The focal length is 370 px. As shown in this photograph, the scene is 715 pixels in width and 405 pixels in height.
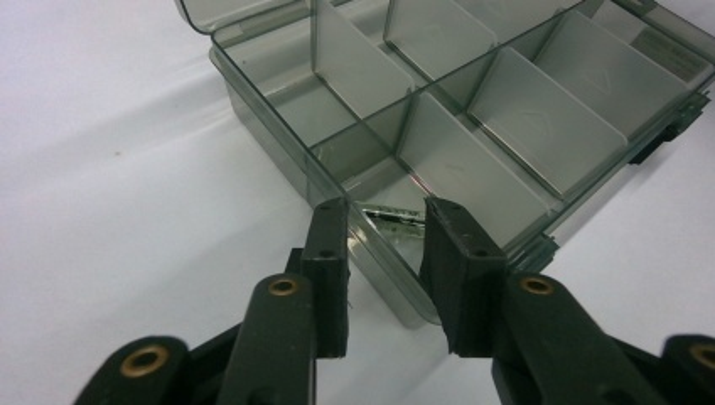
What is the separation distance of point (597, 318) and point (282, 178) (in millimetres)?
140

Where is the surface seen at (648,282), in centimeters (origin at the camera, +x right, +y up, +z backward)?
(12.3, -3.4, -15.2)

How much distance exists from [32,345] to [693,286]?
0.824 feet

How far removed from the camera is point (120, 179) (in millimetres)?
151

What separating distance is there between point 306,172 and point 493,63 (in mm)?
96

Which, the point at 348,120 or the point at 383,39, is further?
the point at 383,39

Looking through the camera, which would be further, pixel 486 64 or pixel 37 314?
pixel 486 64

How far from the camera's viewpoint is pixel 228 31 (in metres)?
0.137

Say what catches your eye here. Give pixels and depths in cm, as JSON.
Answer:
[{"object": "box", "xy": [262, 118], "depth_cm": 13.1}]

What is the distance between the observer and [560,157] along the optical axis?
15.7 cm

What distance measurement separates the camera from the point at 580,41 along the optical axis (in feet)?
0.557

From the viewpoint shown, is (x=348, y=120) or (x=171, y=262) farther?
(x=348, y=120)

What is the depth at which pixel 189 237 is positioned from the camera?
0.142 metres

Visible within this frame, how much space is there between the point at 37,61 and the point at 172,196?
106 mm

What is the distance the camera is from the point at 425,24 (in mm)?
177

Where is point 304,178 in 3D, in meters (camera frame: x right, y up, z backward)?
(-0.019, 0.009, -0.135)

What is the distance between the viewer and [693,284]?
6.06 inches

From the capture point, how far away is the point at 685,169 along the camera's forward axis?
7.30 inches
